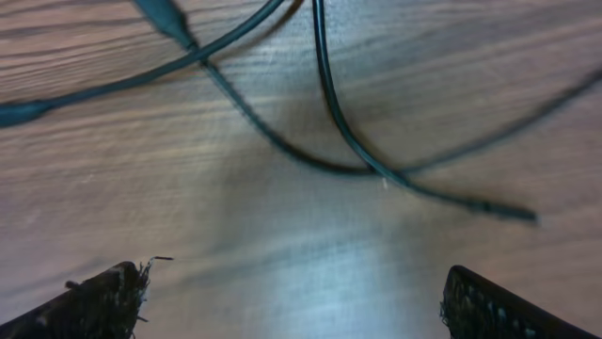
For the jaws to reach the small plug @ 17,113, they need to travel 144 mm to the left, 32 mm up and 79 mm forward.
